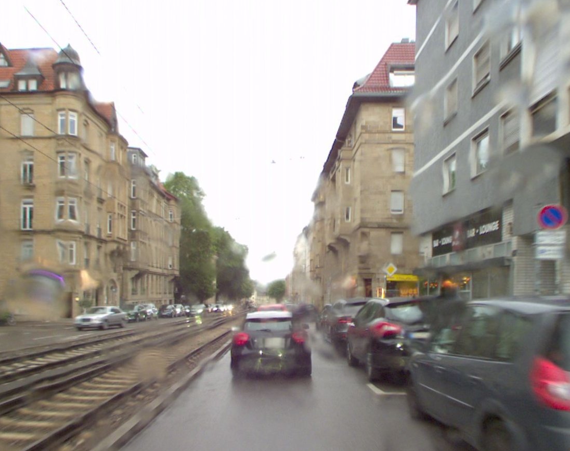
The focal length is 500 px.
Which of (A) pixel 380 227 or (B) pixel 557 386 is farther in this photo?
(A) pixel 380 227

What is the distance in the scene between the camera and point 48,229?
39.7 metres

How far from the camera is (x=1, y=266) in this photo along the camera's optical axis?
1545 inches

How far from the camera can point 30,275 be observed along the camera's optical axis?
39.3 meters

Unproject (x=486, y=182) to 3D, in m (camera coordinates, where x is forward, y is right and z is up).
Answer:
(16.84, 6.22, 1.20)

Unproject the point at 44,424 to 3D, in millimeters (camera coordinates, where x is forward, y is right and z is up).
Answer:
(6467, -3379, -2731)

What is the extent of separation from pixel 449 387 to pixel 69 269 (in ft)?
128

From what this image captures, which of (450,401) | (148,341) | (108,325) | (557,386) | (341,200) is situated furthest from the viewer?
(341,200)

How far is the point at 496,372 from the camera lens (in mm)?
4114

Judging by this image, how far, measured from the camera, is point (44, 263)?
129ft

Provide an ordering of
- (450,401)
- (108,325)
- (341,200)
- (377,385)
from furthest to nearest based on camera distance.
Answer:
(341,200) > (108,325) > (377,385) > (450,401)

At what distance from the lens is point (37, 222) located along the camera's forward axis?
39812 millimetres

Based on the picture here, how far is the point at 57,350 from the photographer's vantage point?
51.2 ft

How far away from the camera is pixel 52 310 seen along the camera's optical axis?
128 ft

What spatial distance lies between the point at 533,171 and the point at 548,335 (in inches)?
444

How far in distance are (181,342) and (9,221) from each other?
26774 millimetres

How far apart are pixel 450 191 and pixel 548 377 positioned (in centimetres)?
1722

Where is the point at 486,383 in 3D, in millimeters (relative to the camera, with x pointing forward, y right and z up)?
(4191, 1652, -1301)

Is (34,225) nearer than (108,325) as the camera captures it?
No

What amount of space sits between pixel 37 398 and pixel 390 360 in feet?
20.5

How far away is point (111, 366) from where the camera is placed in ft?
39.3

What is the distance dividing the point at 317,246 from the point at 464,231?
54479 mm
